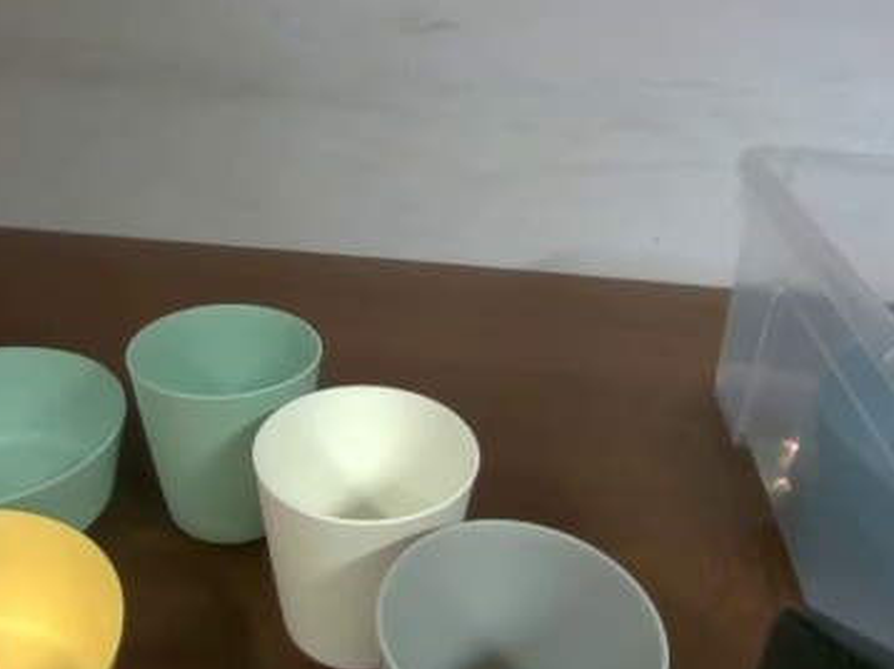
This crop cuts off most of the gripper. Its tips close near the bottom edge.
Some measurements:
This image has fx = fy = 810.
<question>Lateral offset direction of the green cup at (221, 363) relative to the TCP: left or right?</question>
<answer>left</answer>
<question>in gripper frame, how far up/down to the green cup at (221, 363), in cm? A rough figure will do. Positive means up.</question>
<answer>-9</answer>
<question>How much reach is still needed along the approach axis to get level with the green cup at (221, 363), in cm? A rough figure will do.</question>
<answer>26</answer>
